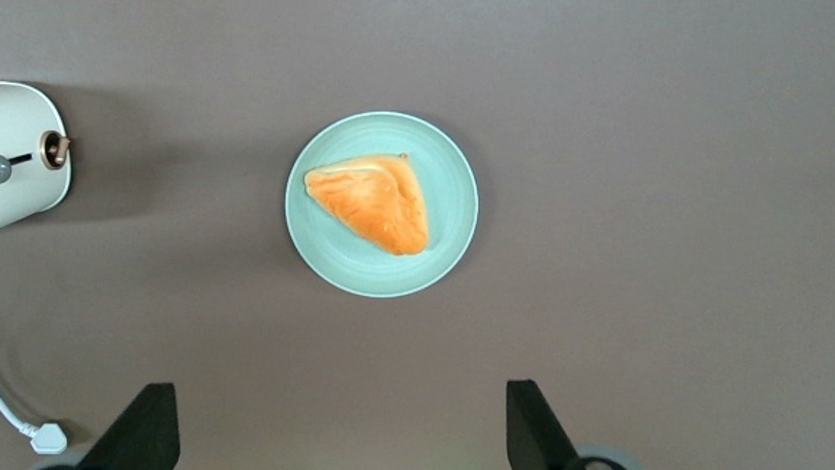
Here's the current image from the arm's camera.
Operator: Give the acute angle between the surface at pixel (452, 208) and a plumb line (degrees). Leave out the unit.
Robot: 80
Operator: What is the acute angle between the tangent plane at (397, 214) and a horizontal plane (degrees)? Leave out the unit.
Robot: 25
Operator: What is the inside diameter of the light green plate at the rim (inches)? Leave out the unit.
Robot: 7
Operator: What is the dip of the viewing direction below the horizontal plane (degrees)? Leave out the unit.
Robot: 72
